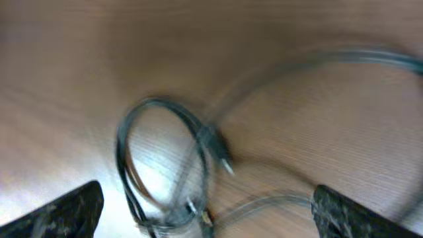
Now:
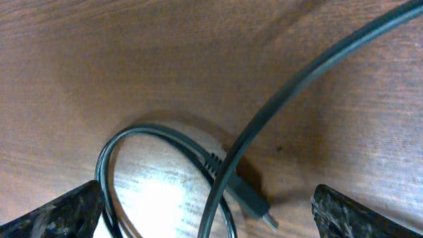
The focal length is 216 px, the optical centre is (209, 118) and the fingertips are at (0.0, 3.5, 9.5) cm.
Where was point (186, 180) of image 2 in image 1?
[182, 143]
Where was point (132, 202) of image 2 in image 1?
[140, 156]
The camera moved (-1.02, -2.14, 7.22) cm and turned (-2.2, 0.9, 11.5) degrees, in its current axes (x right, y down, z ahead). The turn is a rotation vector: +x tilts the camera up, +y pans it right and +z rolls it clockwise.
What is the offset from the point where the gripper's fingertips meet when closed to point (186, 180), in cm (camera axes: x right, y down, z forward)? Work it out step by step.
Same point in image 1: (182, 143)
Lens distortion: small
With the camera's turn undone = (182, 143) rotated by (2.2, -0.9, -11.5) degrees = (183, 140)
Parallax in y = 140 - 180 = -40 px
Pixels from centre = 140 - 118 = 22 px
Depth = (focal length × move down - pixels from centre × move ahead) / parallax = (216 × (-2.14) - 22 × 7.22) / (-40) = (-462.24 - 158.84) / (-40) = -621.08 / (-40) = 15.5 cm
Right of the camera = (x - centre x) × depth / focal length = (186 - 209) × 15.5 / 216 = -1.7 cm
Down from the camera = (y - centre y) × depth / focal length = (180 - 118) × 15.5 / 216 = 4.4 cm
From the fingertips = (right, down, depth) - fingertips = (-1.7, 4.4, 15.5) - (0.0, 3.5, 9.5) = (-1.7, 0.9, 6.0) cm
Would closing now pinch that exact spot? no
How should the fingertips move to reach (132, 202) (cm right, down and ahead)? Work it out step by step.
Same point in image 1: (140, 156)
Lens distortion: small
With the camera's turn undone = (140, 156) rotated by (2.2, -0.9, -11.5) degrees = (145, 161)
Parallax in y = 161 - 202 = -41 px
Pixels from centre = 161 - 118 = 43 px
Depth = (focal length × move down - pixels from centre × move ahead) / parallax = (216 × (-2.14) - 43 × 7.22) / (-41) = (-462.24 - 310.46) / (-41) = -772.7 / (-41) = 18.8 cm
Right of the camera = (x - centre x) × depth / focal length = (132 - 209) × 18.8 / 216 = -6.7 cm
Down from the camera = (y - centre y) × depth / focal length = (202 - 118) × 18.8 / 216 = 7.3 cm
From the fingertips = (right, down, depth) - fingertips = (-6.7, 7.3, 18.8) - (0.0, 3.5, 9.5) = (-6.7, 3.8, 9.3) cm
Would closing now pinch that exact spot? no
